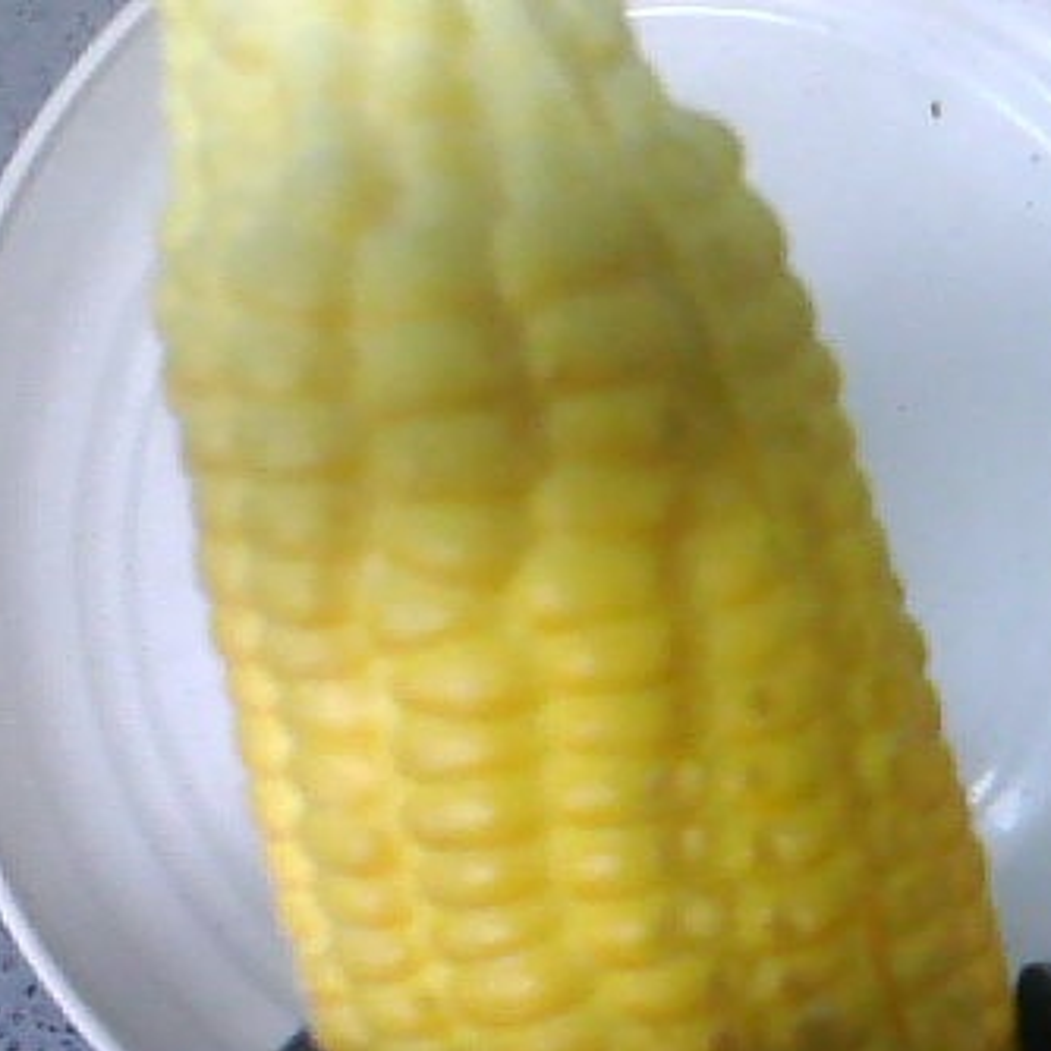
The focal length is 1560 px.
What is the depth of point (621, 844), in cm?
8.6
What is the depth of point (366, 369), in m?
0.08
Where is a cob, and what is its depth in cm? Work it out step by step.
Location: (624, 851)
Opposite edges: (264, 834), (930, 684)
Size in the image = sqrt((930 - 264)^2 + (834 - 684)^2) = 683 px
Actual size ≈ 4.1 cm
Depth = focal length * actual size / size in the image = 1560 * 4.1 / 683 = 9.4 cm
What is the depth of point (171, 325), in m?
0.09
